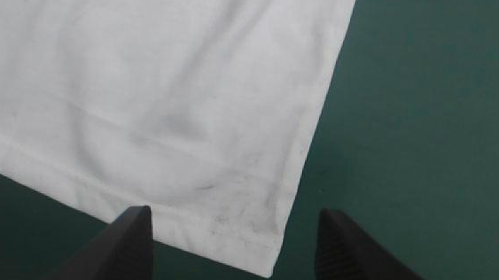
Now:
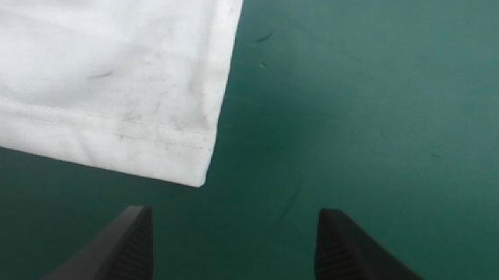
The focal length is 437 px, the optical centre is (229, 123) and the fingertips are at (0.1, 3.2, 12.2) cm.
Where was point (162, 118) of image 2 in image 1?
[244, 222]
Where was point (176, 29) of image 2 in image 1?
[261, 161]
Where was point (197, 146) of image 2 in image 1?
[268, 246]
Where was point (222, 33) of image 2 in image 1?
[293, 166]
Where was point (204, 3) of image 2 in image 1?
[282, 146]
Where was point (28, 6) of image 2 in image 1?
[163, 137]
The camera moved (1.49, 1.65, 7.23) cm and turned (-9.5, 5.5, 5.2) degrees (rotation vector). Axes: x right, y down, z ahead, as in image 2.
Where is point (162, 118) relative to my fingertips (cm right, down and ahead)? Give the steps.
Same point in image 1: (244, 222)
Lens distortion: small
Corrected for the turn = (244, 222) rotated by (9.5, -5.5, -5.2) degrees = (208, 148)
Shift in x = 208 - 162 = 46 px
Pixels from centre = 208 - 229 = -21 px
Depth = (focal length * move right - pixels from centre * move ahead) / shift = (437 * 1.49 - (-21) * 7.23) / 46 = (651.13 - (-151.83)) / 46 = 802.96 / 46 = 17.5 cm
Right of the camera = (x - centre x) * depth / focal length = (162 - 229) * 17.5 / 437 = -2.7 cm
Down from the camera = (y - centre y) * depth / focal length = (118 - 123) * 17.5 / 437 = -0.2 cm
Offset = (right, down, depth) - fingertips = (-2.7, -0.2, 17.5) - (0.1, 3.2, 12.2) = (-2.8, -3.4, 5.3) cm
Is that point where the fingertips would close? no
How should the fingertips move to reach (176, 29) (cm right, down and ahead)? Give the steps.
Same point in image 1: (261, 161)
Lens distortion: small
Corrected for the turn = (261, 161) rotated by (9.5, -5.5, -5.2) degrees = (219, 87)
Shift in y = 87 - 29 = 58 px
Pixels from centre = 87 - 123 = -36 px
Depth = (focal length * move down - pixels from centre * move ahead) / shift = (437 * 1.65 - (-36) * 7.23) / 58 = (721.05 - (-260.28)) / 58 = 981.33 / 58 = 16.9 cm
Right of the camera = (x - centre x) * depth / focal length = (176 - 229) * 16.9 / 437 = -2.0 cm
Down from the camera = (y - centre y) * depth / focal length = (29 - 123) * 16.9 / 437 = -3.6 cm
Offset = (right, down, depth) - fingertips = (-2.0, -3.6, 16.9) - (0.1, 3.2, 12.2) = (-2.1, -6.8, 4.7) cm
Is that point where the fingertips would close? no
